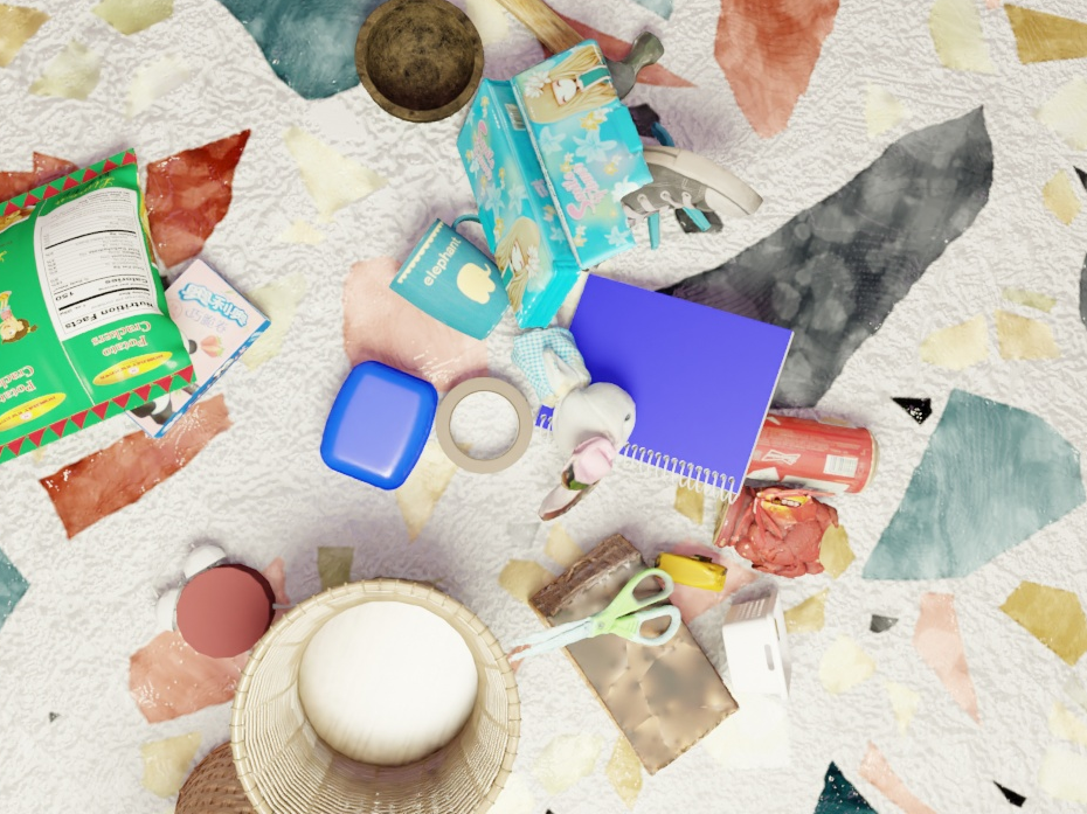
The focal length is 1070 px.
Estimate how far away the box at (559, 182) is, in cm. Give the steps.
Opposite edges: (566, 50), (543, 327)
True span ≈ 25.1 cm
Span in the image = √((566 - 543)² + (327 - 50)²) = 278 px
Depth = focal length × true span / span in the image = 1070 × 25.1 / 278 = 96.6 cm
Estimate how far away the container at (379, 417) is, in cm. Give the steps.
Opposite edges: (401, 371), (356, 479)
True span ≈ 11.1 cm
Span in the image = √((401 - 356)² + (479 - 371)²) = 117 px
Depth = focal length × true span / span in the image = 1070 × 11.1 / 117 = 101.5 cm
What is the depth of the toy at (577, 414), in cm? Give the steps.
Opposite edges: (537, 329), (568, 511)
True span ≈ 17.3 cm
Span in the image = √((568 - 537)² + (511 - 329)²) = 185 px
Depth = focal length × true span / span in the image = 1070 × 17.3 / 185 = 100.1 cm
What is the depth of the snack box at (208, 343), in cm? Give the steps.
Opposite edges: (242, 296), (128, 415)
True span ≈ 15.6 cm
Span in the image = √((242 - 128)² + (415 - 296)²) = 165 px
Depth = focal length × true span / span in the image = 1070 × 15.6 / 165 = 101.2 cm
